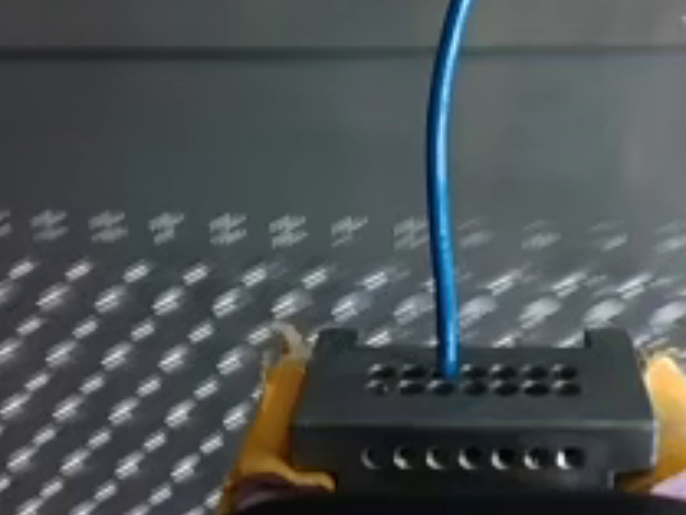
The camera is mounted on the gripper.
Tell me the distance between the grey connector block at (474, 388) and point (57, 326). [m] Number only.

0.251

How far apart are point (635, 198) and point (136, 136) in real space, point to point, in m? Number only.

0.156

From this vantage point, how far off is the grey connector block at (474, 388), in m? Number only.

0.118

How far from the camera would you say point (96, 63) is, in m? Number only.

0.317

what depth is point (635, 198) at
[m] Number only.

0.285

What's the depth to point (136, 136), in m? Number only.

0.320

